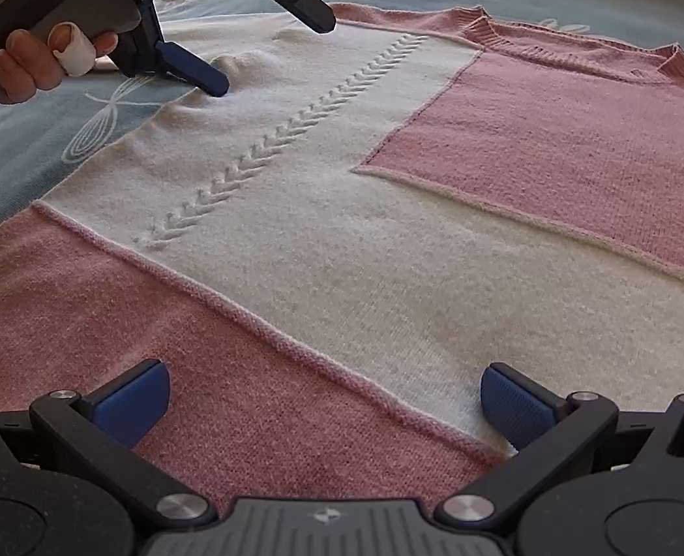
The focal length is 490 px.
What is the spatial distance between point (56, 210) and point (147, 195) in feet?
0.182

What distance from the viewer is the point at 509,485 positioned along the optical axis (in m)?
0.063

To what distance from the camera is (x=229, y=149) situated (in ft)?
0.847

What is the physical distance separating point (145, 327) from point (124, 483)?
0.122 m

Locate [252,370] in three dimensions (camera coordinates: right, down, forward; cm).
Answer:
(-3.0, 3.1, 16.0)

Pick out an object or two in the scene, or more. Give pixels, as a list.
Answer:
- pink hem band [83, 328]

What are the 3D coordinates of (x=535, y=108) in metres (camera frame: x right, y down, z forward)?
(0.118, -0.101, 0.266)

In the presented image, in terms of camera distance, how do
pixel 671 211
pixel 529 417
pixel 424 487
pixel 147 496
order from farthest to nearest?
pixel 671 211
pixel 424 487
pixel 529 417
pixel 147 496

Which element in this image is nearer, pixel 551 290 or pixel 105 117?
pixel 551 290

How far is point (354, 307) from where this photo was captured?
0.174 metres

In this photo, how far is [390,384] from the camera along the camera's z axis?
6.01 inches

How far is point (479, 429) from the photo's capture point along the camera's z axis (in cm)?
13.8

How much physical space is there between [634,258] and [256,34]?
357 millimetres

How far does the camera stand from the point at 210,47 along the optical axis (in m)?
0.375

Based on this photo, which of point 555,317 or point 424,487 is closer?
point 424,487

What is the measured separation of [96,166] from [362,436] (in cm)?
22.1

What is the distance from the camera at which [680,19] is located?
424 millimetres

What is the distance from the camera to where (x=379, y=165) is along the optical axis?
233 mm
